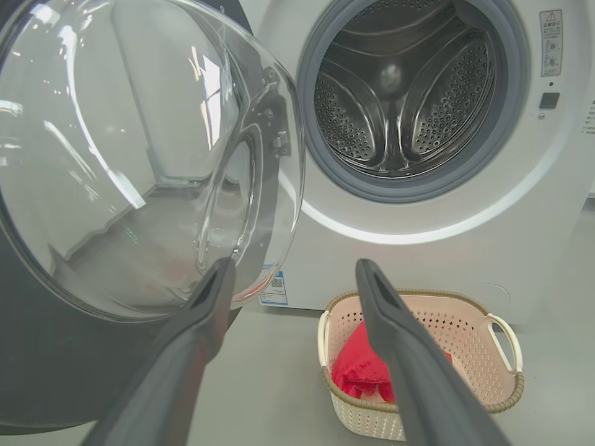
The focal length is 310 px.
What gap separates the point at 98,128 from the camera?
18.8 centimetres

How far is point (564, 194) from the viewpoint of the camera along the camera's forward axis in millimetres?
432

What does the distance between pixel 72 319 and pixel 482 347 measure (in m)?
0.551

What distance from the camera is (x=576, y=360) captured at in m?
0.541

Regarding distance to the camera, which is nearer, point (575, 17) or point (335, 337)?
point (575, 17)

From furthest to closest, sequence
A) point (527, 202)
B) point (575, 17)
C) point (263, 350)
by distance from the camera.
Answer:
point (263, 350) > point (527, 202) > point (575, 17)

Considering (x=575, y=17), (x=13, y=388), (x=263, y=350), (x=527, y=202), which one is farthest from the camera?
(x=263, y=350)

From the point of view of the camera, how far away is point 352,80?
2.389ft

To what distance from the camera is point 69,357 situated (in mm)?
193

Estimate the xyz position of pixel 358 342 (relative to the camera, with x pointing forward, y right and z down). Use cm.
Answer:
(50.5, 10.2, 20.0)

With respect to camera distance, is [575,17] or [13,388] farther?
[575,17]

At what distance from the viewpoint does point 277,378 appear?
1.869 feet

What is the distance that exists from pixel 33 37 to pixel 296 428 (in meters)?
0.567

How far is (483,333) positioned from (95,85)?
0.588 metres

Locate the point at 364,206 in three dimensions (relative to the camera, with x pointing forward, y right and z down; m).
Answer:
(0.534, 0.120, -0.028)

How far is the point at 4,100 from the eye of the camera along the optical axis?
14.7 centimetres

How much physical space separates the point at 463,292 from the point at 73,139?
61.6 centimetres

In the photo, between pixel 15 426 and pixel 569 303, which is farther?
pixel 569 303

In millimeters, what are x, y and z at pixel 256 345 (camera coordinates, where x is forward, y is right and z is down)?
(634, -84, 256)

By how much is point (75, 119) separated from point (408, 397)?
218mm

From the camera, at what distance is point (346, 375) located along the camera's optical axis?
458 mm

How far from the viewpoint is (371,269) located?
0.091 meters

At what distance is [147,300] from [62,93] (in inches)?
5.93
